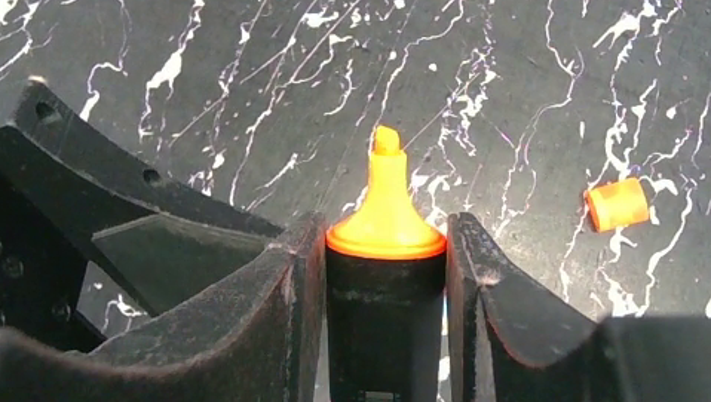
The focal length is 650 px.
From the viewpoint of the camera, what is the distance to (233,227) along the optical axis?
0.190 m

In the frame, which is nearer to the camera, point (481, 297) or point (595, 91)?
point (481, 297)

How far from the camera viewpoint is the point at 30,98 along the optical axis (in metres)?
0.168

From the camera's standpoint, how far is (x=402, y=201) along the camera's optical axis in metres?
0.139

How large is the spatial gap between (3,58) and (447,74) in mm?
285

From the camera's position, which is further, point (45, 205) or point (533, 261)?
point (533, 261)

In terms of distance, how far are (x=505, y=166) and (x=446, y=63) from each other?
0.077m

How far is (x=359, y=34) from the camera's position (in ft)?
1.352

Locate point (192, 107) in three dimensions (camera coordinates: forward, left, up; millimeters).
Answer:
(414, 102, 60)

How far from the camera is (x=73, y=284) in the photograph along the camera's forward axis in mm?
184

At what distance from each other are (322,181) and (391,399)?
258 millimetres

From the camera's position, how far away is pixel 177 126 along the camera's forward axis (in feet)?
1.357

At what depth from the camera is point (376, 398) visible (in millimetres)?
153

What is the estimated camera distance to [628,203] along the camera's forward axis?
1.212ft

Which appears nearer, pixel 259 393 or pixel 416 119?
pixel 259 393

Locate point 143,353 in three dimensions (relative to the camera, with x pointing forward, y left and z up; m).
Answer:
(0.074, 0.023, -0.016)

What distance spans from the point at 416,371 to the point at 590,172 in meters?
0.279

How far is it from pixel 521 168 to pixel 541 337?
0.330 meters

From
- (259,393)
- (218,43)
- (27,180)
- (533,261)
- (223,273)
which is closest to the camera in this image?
(259,393)

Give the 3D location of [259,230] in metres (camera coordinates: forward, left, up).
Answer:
(0.192, 0.027, -0.008)

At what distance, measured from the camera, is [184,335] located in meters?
0.081

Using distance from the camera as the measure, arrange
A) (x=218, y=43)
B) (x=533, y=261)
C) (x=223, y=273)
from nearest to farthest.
(x=223, y=273), (x=533, y=261), (x=218, y=43)

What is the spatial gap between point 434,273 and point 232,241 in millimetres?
69
